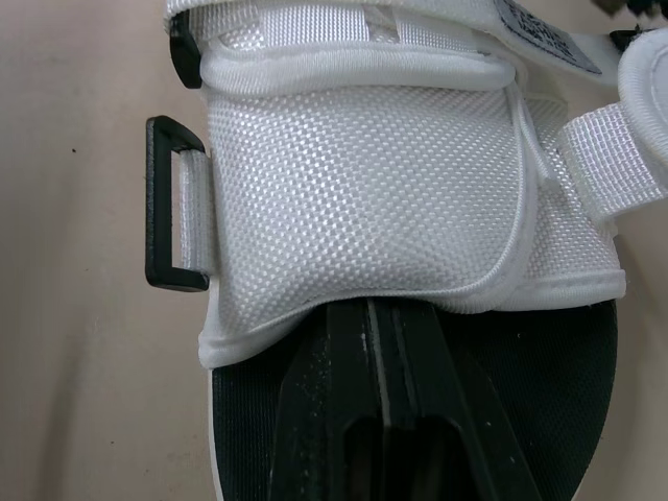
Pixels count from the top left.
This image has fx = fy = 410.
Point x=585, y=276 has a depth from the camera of 87 mm.
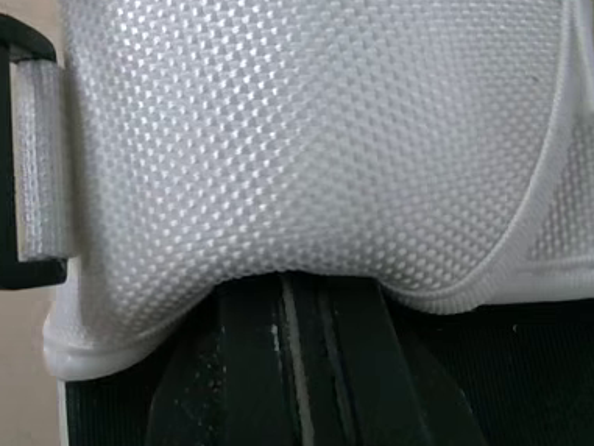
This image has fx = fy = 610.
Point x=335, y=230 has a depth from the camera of 71 mm.
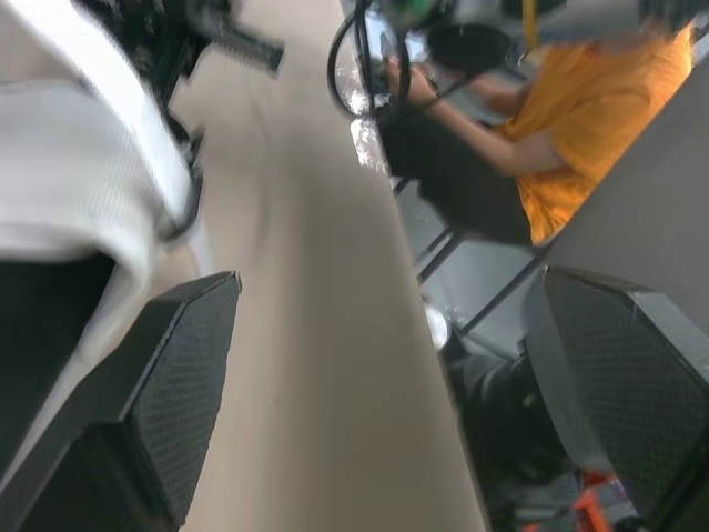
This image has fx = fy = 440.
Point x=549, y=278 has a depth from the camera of 101 mm.
